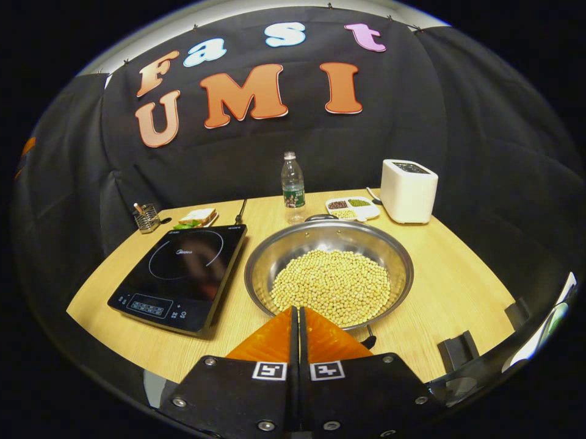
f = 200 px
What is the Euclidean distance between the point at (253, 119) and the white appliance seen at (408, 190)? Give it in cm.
approximately 65.2cm
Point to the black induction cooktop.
(182, 274)
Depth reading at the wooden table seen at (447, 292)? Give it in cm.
approximately 24.5cm
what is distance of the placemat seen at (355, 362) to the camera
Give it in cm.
The camera can't see the placemat from here.
